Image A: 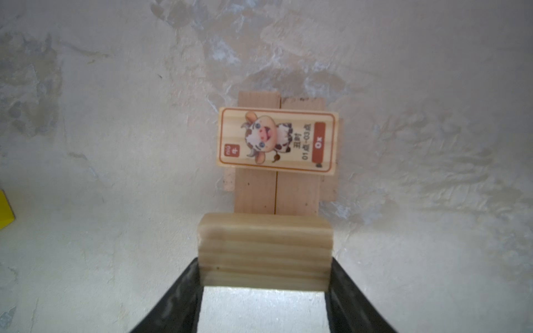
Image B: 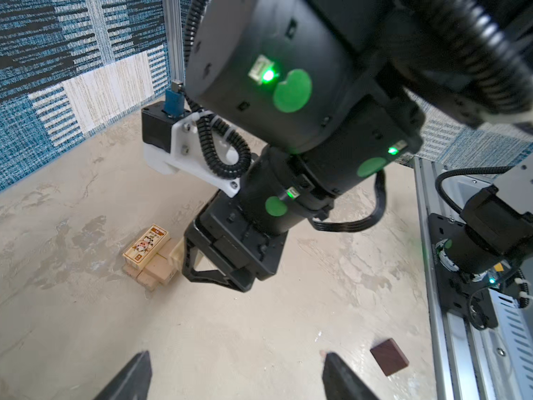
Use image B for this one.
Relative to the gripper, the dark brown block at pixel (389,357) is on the right.
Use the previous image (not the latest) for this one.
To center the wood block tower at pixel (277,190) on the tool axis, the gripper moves 0 inches right and 1 inch up.
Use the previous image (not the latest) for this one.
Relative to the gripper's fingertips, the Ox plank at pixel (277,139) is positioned 0 inches right, 2 inches up and 1 inch forward.
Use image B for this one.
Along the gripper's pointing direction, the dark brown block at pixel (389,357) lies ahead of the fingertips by 5 inches.
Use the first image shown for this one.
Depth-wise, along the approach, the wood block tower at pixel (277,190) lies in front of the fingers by 1 inch.
